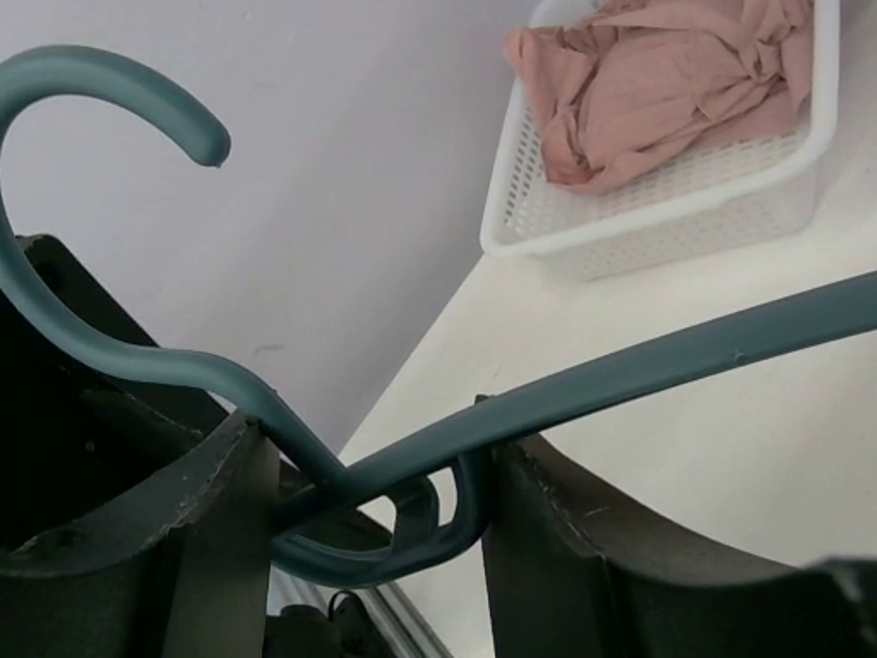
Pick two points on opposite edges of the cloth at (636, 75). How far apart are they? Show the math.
True span: about 25.1 cm
Endpoints: (531, 110), (812, 18)
Span in pixels = sqrt((812 - 531)^2 + (110 - 18)^2) = 296 px
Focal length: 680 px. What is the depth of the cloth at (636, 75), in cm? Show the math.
Depth = focal length * true span / span in pixels = 680 * 25.1 / 296 = 57.7 cm
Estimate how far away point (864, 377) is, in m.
0.433
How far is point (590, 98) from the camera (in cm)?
68.8
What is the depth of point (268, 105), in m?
0.628
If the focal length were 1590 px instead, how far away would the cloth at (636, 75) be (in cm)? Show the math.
Depth = focal length * true span / span in pixels = 1590 * 25.1 / 296 = 134.8 cm
